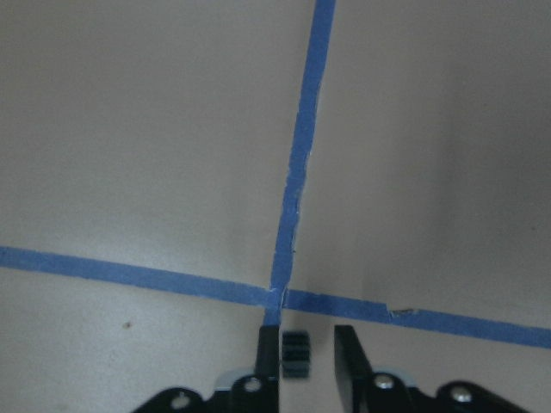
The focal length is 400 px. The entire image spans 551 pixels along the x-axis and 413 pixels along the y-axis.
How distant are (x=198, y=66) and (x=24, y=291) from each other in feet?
0.465

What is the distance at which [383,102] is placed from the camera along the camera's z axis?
20.3 centimetres

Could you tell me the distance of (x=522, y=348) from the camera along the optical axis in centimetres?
20.2

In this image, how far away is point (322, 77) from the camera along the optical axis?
0.202 m

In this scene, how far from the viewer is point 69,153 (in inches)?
7.87

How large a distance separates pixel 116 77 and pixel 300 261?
0.429ft

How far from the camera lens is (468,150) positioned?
0.666 feet

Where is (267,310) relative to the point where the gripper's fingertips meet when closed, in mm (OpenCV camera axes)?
(-17, -6, 40)

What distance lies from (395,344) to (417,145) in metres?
0.101

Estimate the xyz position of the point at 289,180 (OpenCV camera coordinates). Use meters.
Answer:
(0.007, -0.014, 0.201)

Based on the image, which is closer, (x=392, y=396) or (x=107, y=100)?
(x=392, y=396)

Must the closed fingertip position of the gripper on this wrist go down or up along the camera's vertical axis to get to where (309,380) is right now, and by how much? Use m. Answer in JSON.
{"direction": "down", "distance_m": 0.029}

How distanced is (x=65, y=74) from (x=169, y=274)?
0.113 m

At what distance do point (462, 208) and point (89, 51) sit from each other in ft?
0.671

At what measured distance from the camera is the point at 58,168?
200 millimetres

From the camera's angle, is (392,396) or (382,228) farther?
(382,228)

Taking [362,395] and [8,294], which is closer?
[362,395]

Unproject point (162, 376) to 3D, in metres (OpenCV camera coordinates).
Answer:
(-0.057, 0.084, 0.198)

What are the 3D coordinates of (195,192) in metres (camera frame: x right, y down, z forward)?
(-0.040, -0.008, 0.201)

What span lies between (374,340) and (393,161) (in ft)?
0.298

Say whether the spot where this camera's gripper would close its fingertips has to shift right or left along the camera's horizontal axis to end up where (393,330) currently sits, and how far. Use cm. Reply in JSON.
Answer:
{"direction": "right", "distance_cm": 4.6}

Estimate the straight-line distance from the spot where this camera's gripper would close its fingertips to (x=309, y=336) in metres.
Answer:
0.040

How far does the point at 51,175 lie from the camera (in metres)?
0.200

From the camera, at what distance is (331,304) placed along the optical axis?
0.658 feet

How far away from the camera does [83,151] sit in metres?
0.200
